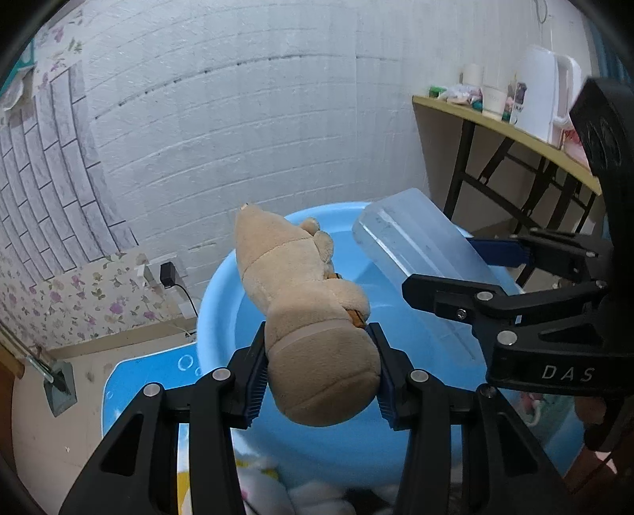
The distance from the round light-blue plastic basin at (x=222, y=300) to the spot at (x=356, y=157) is 62.7 centimeters.
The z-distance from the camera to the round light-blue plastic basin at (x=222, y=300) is 17.7 centimeters.
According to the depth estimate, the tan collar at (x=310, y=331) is 8.4 centimeters from the camera.
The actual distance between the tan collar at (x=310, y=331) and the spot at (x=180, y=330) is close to 97.6 centimeters.
